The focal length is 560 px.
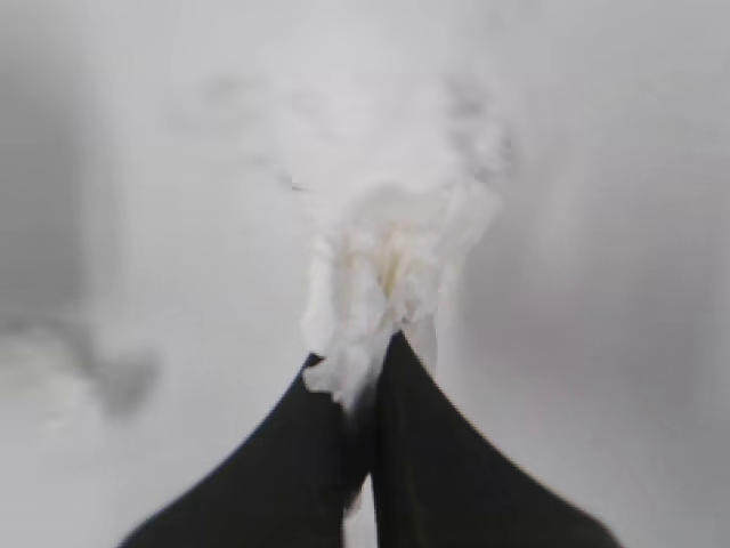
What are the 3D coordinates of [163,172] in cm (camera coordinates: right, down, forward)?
(-8.9, -3.5, 24.6)

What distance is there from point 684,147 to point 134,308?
241 mm

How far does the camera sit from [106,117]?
245 millimetres

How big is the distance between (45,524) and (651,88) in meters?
0.350

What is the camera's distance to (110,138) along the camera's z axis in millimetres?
247

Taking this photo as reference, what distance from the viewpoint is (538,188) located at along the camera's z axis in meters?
0.218

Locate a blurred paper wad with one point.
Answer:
(394,263)

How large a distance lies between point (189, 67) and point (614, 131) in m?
0.169

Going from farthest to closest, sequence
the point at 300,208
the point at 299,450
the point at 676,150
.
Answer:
the point at 300,208, the point at 676,150, the point at 299,450

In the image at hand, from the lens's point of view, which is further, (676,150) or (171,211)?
(171,211)

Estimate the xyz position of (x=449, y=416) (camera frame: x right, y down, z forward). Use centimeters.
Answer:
(1.2, 2.4, 8.3)

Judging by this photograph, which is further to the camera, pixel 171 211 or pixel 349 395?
pixel 171 211

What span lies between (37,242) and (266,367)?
12.4 centimetres

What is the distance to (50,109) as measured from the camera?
0.815 ft

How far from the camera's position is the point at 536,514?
5.9 cm

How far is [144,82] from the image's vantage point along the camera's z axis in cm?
23.8

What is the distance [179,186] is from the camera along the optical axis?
9.70 inches

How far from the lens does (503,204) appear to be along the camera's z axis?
222 mm
